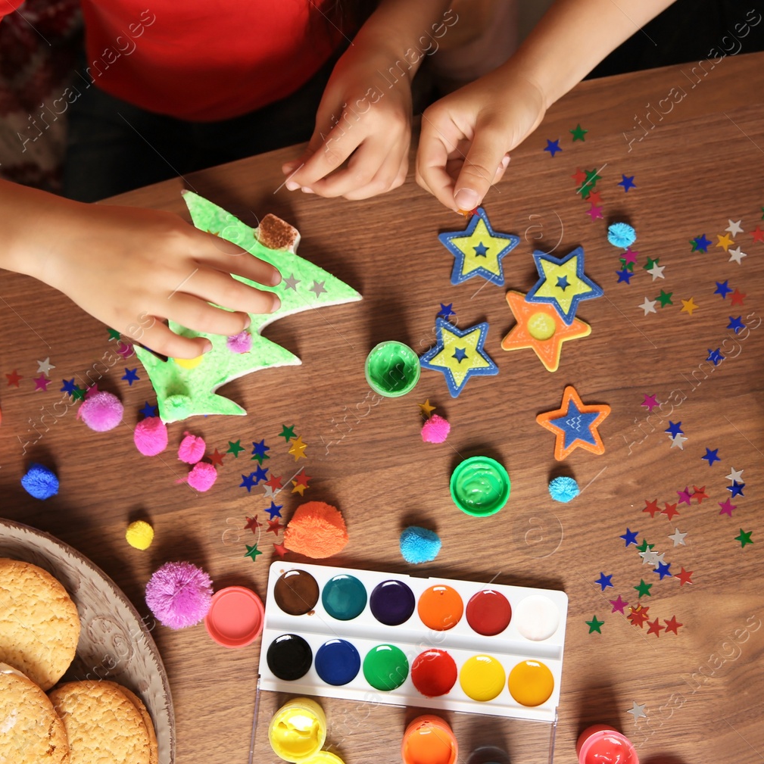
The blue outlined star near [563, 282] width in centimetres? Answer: 4.2 cm
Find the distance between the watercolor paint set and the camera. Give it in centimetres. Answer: 46.6 cm
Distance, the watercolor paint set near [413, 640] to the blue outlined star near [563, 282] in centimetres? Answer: 23.1 cm
